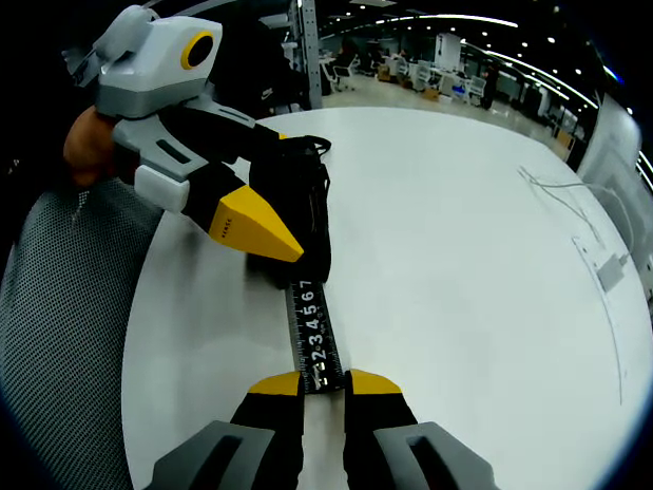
**Question:** In this picture, how far from the camera is the surface at [397, 171]?
a) 243 millimetres b) 372 millimetres
**Answer:** a

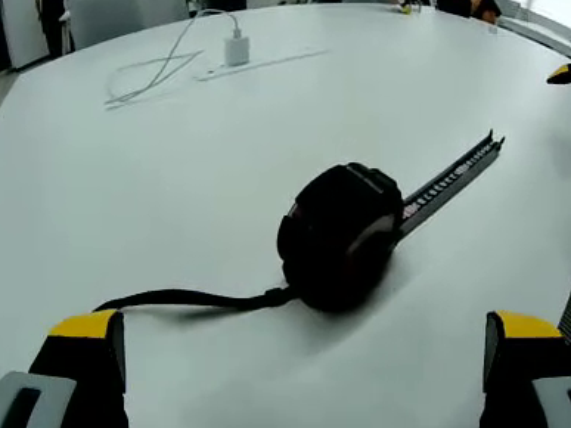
**Question:** In this picture, how far from the camera is the surface at [453, 201]?
a) 285 millimetres b) 487 millimetres
**Answer:** a

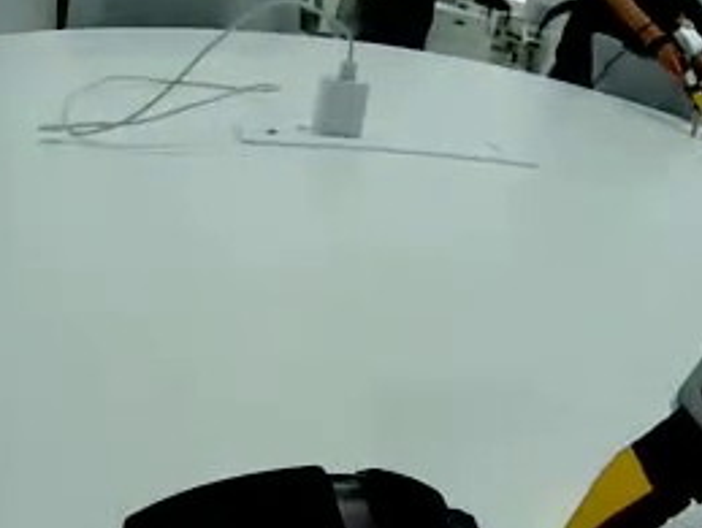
**Question:** In this picture, how far from the camera is the surface at [532, 293]?
a) 341 millimetres b) 1147 millimetres c) 626 millimetres
**Answer:** a

